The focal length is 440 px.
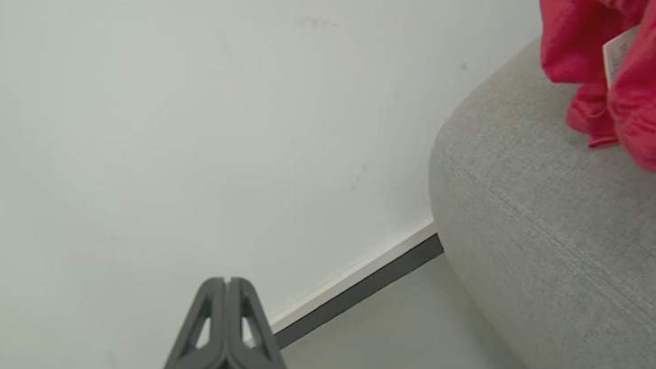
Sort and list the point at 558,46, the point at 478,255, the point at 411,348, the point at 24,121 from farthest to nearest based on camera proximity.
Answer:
the point at 411,348 > the point at 24,121 > the point at 478,255 > the point at 558,46

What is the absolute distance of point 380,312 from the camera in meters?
0.763

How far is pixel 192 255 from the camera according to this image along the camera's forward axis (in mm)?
692

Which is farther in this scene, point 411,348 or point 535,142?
point 411,348

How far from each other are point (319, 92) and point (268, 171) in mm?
132

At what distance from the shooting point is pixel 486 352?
613 millimetres

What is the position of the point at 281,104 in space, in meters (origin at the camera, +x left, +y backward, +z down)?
(0.067, -0.634, -0.109)

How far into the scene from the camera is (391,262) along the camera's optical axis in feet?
2.516

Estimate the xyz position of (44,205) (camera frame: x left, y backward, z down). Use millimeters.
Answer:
(430, -601, 23)

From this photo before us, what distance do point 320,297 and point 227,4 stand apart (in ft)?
1.580

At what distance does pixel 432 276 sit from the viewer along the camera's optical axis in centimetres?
76.7

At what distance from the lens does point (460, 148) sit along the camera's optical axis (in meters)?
0.402

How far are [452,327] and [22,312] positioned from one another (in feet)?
2.355

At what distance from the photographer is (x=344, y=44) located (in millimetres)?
624

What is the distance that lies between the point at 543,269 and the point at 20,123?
0.630 metres

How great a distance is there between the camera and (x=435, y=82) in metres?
0.676

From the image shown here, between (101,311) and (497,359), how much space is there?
628 millimetres

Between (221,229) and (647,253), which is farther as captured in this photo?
(221,229)

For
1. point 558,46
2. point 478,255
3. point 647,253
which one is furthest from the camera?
point 478,255

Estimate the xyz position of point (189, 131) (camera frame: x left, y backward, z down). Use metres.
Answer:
(0.196, -0.616, -0.077)

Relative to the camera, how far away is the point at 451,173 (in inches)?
16.04

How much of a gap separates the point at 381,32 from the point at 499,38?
16.1cm

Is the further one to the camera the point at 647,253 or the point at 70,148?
the point at 70,148
